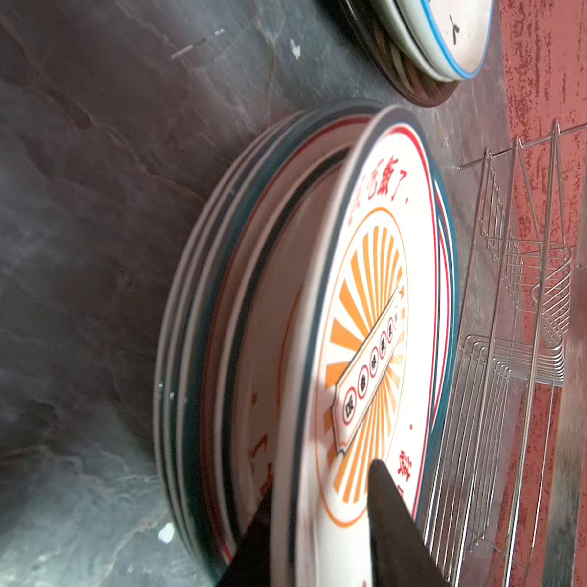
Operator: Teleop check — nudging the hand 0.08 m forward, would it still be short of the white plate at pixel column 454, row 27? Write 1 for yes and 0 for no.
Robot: 1
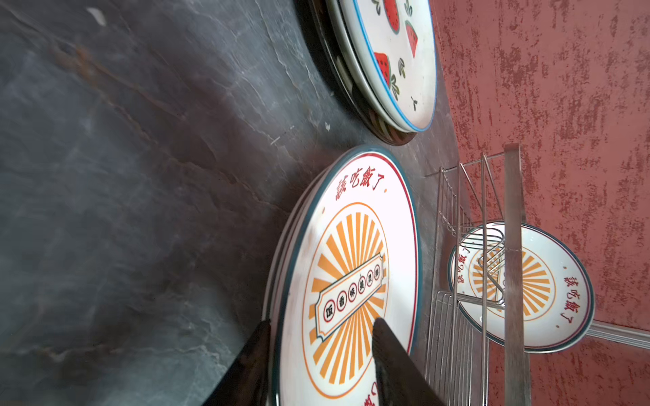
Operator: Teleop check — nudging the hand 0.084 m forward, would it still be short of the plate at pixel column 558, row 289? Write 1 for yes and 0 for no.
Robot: 1
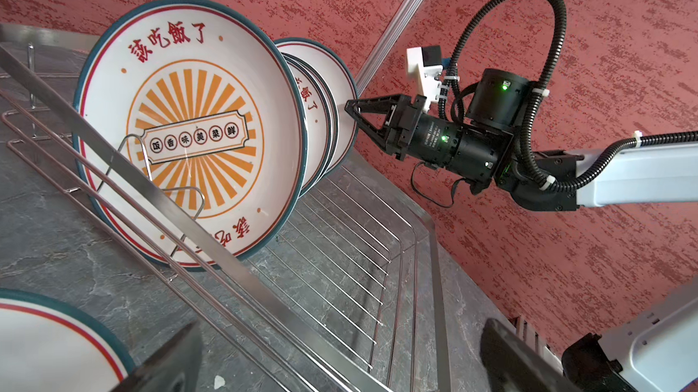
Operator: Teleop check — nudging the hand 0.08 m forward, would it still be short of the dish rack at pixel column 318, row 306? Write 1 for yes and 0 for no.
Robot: 1
